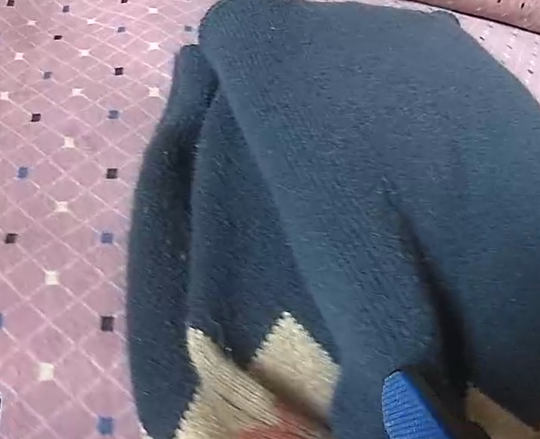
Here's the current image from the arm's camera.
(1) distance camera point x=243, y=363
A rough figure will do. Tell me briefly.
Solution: Looks like 18 cm.
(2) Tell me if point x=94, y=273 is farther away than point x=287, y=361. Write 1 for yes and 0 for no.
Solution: 1
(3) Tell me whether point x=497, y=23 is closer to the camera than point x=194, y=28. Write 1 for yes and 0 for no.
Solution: 0
